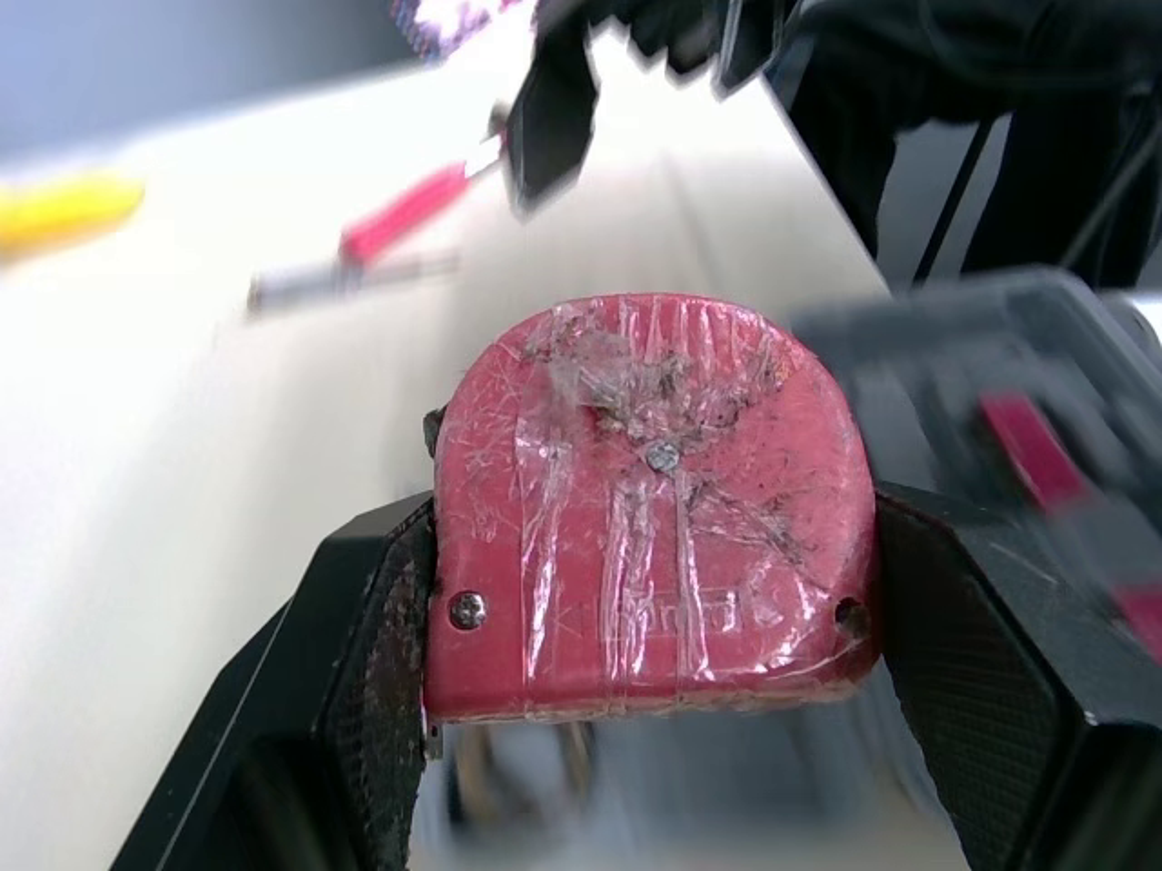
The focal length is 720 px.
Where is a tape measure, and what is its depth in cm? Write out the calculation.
Pixel: (650, 498)
Edge pixels: (436, 511), (873, 497)
Size in pixels = √((873 - 436)² + (511 - 497)²) = 437 px
Actual size ≈ 5.5 cm
Distance = focal length × actual size / size in pixels = 720 × 5.5 / 437 = 9.1 cm
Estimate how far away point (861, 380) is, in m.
0.27
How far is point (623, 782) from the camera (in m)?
0.19
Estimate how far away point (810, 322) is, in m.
0.29
